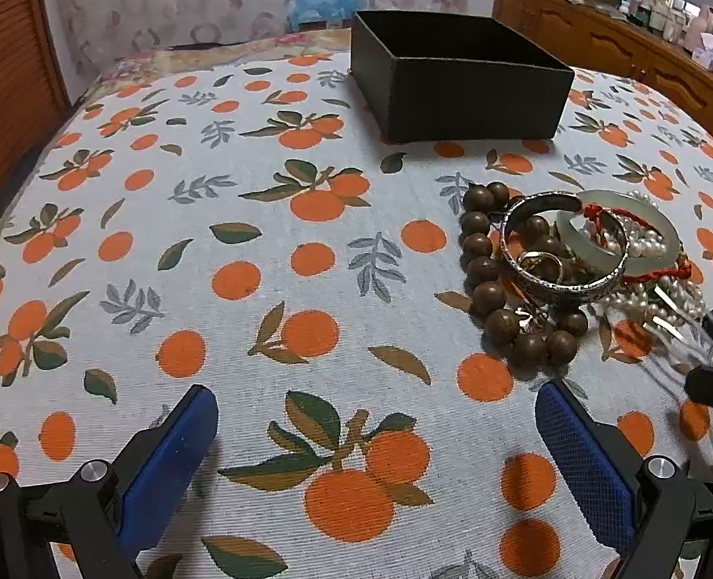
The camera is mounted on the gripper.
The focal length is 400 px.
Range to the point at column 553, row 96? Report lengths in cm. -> Looks like 21.6 cm.
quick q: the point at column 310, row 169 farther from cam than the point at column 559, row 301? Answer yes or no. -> yes
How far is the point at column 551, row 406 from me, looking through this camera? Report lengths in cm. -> About 9.9 cm.
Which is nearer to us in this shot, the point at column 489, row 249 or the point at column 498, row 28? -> It's the point at column 489, row 249.
